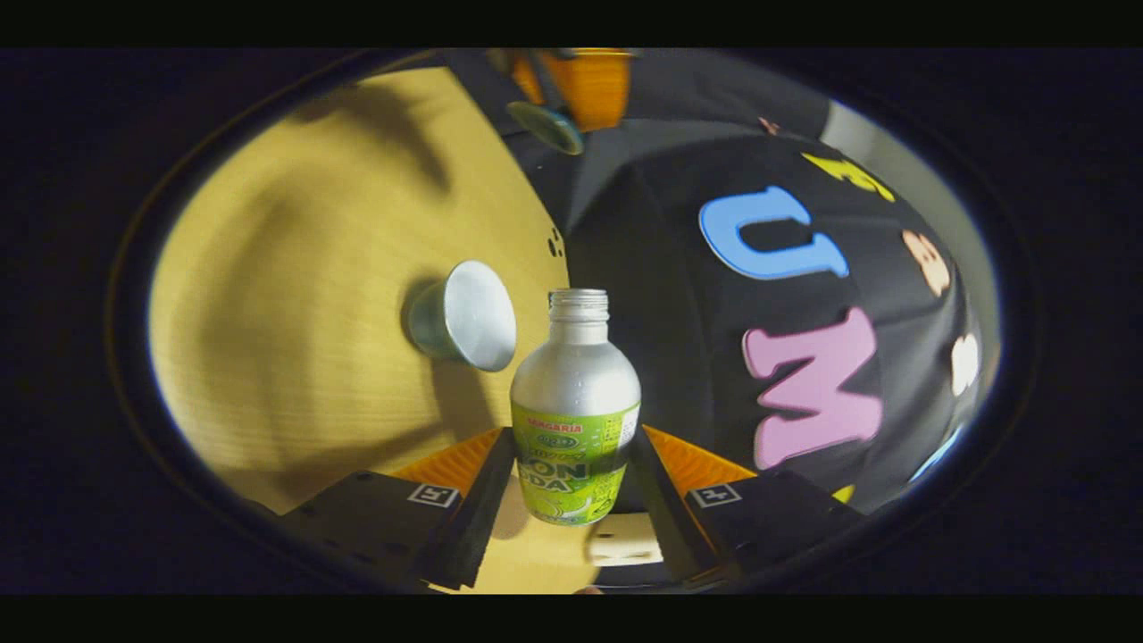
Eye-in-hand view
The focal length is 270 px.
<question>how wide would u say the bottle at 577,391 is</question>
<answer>Approx. 5.9 centimetres.</answer>
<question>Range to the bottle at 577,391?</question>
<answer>Approx. 11.1 centimetres.</answer>
